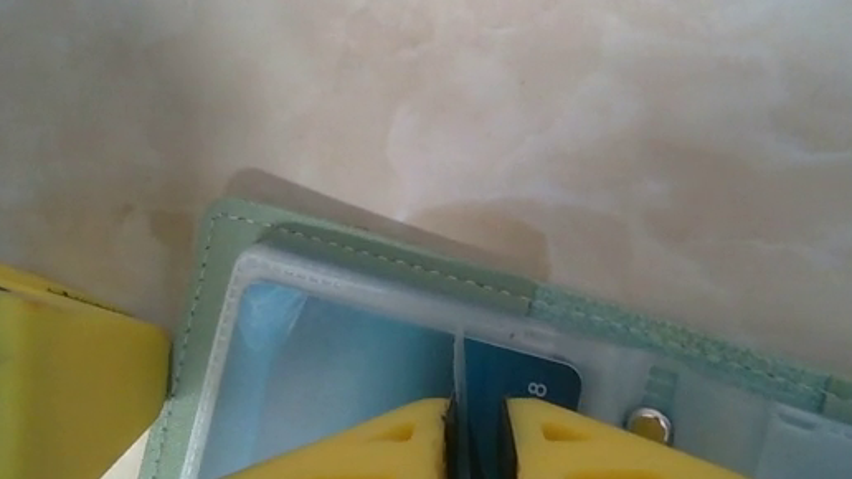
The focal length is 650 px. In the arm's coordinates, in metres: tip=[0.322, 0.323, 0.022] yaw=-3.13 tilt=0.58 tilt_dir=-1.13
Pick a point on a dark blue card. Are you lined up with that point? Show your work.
Dark blue card: at (525, 374)
Where the gripper would land: (483, 426)
Gap right in the picture: about 0.006 m
Gap up in the picture: about 0.007 m
Picture right, in the arm's axes = (cos(yaw), sin(yaw)) = (cos(-3.13), sin(-3.13)) = (-1.000, -0.012)
Picture up, in the arm's axes = (-sin(yaw), cos(yaw)) = (0.012, -1.000)
Move = gap right * picture right + gap up * picture up = 0.006 * (-1.000, -0.012) + 0.007 * (0.012, -1.000) = (-0.006, -0.007) m
New position = tip + move = (0.322, 0.323) + (-0.006, -0.007) = (0.316, 0.316) m
Length of the move = sqrt((-0.006)^2 + (-0.007)^2) = 0.009 m
Lined up (within 0.02 m)? 0.009 < 0.02, so yes
